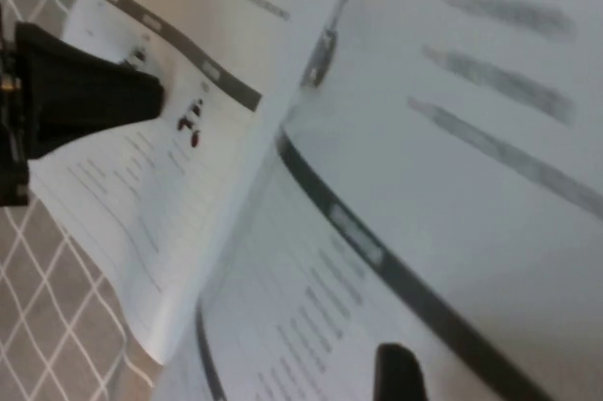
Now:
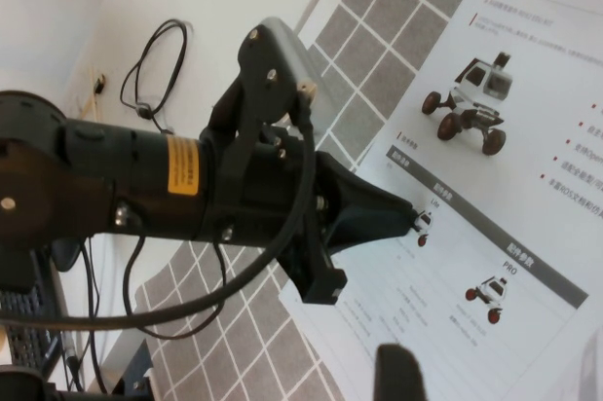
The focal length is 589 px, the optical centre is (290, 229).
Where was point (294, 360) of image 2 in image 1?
[47, 238]
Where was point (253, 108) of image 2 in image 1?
moved
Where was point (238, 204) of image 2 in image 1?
moved
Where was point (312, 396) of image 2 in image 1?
[66, 271]
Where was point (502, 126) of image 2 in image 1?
out of view
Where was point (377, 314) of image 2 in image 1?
[109, 169]
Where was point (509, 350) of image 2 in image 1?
[217, 172]
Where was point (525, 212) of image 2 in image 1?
[217, 25]
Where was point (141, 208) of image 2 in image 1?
moved
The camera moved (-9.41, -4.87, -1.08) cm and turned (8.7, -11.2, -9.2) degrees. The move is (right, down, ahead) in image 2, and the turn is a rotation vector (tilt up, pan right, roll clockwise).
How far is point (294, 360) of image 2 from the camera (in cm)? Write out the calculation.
Same point in image 1: (47, 238)
Lens distortion: small
Corrected for the turn = (47, 238) rotated by (-8.7, 11.2, 9.2) degrees = (166, 297)
Shift in x = 166 - 294 = -128 px
Pixels from centre = 166 - 290 = -124 px
Depth = (focal length * move right - pixels from centre * move ahead) / shift = (589 * (-9.41) - (-124) * (-1.08)) / (-128) = (-5542.49 - 133.92) / (-128) = -5676.41 / (-128) = 44.3 cm
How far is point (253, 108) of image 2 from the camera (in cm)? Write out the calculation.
Same point in image 1: it moved, so can't triangulate
Depth ~ 29.4 cm
